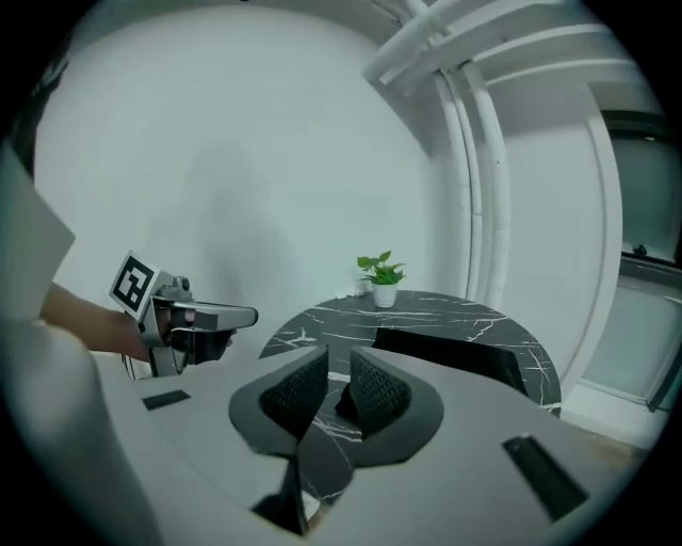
- Tell me which of pixel (x=459, y=309) and pixel (x=378, y=389) is more distant from the lens.
- pixel (x=459, y=309)
- What's the depth to pixel (x=453, y=227) in millimetres?
- 869 mm
- What distance is there between pixel (x=453, y=227) and pixel (x=378, y=389) in millimetres?
- 1095 mm
- At what distance from the camera does pixel (x=464, y=190) appear in millimetres?
- 636 mm
- Tell which is farther away: pixel (x=299, y=191) or pixel (x=398, y=198).
- pixel (x=398, y=198)
- What's the distance from my viewpoint to pixel (x=396, y=193) in millimetres?
- 824 mm
